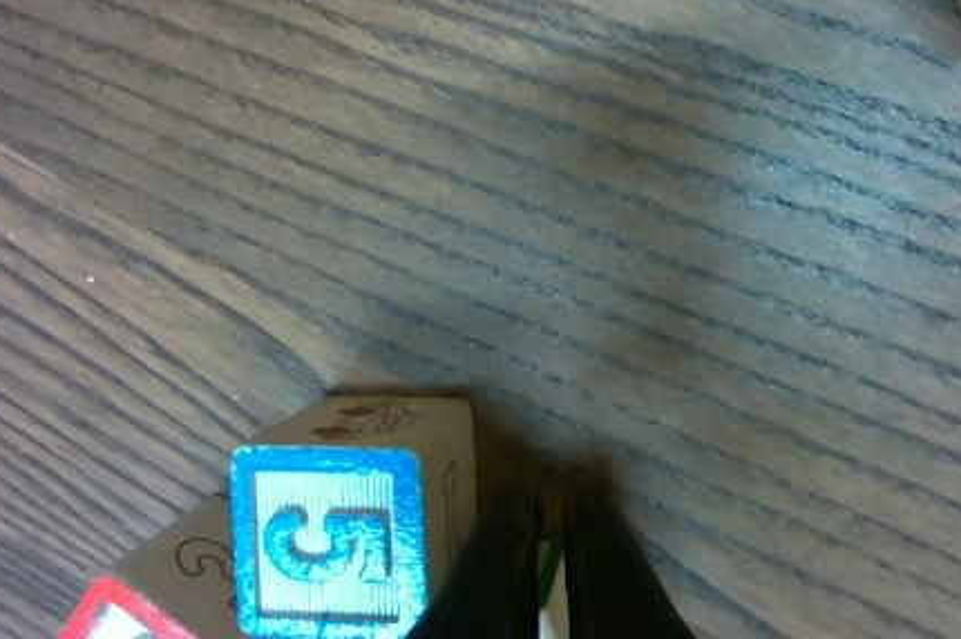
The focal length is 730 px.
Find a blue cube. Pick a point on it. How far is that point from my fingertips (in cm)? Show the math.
Where the fingertips would meet: at (568, 518), depth: about 9.5 cm
Blue cube: at (325, 501), depth: about 10.7 cm
Forward = object depth - fingertip depth = 10.7 - 9.5 = 1.2 cm
Right of the fingertips: about -3.6 cm
Down from the fingertips: about 0.2 cm
Distance = sqrt(forward^2 + right^2 + down^2) = sqrt(1.2^2 + (-3.6)^2 + 0.2^2) = 3.8 cm
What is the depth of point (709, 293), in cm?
12.9
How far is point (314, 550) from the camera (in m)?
0.108
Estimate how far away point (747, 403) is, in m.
0.129
